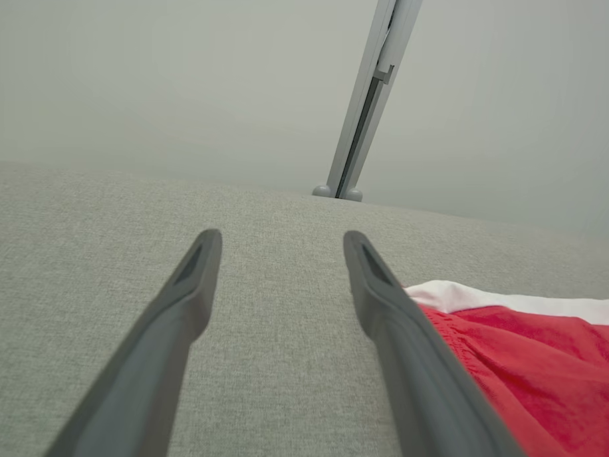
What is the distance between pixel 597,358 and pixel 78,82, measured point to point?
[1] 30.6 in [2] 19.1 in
1
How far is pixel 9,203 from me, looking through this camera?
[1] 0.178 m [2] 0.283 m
2
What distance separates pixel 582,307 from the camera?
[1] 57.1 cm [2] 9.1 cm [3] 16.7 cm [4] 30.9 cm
4
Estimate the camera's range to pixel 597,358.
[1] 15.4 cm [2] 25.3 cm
2
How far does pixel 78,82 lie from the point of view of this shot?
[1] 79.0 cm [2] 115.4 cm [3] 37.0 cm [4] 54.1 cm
4
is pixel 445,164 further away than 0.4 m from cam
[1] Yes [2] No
1
